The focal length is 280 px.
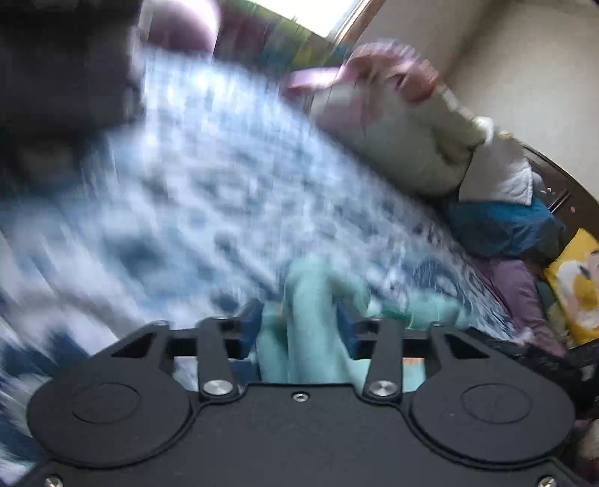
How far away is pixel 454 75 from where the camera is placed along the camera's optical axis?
4.847 ft

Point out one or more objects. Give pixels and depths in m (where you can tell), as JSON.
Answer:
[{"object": "yellow cushion", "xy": [577, 285]}, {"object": "teal cloth", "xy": [498, 225], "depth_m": 0.734}, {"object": "mint-green garment", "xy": [311, 318]}]

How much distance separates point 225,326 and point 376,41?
1791 millimetres

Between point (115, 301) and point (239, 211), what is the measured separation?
164 millimetres

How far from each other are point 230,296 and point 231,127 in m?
0.360

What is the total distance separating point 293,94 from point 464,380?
111.2cm

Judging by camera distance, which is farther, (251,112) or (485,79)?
(485,79)

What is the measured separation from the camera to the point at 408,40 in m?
1.319

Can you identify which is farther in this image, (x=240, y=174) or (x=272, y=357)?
(x=240, y=174)

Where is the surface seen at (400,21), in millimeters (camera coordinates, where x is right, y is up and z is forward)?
(608, 1340, 1227)

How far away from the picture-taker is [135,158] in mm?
243

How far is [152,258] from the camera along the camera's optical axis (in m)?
0.176

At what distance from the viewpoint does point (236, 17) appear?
3.622 ft

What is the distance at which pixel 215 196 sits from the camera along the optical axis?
0.893ft

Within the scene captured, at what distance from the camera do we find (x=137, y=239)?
179 millimetres

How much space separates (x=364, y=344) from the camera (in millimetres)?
94

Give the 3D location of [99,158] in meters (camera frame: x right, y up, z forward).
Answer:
(-0.196, 0.080, 0.211)

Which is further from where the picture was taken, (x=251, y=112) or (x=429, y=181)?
(x=429, y=181)
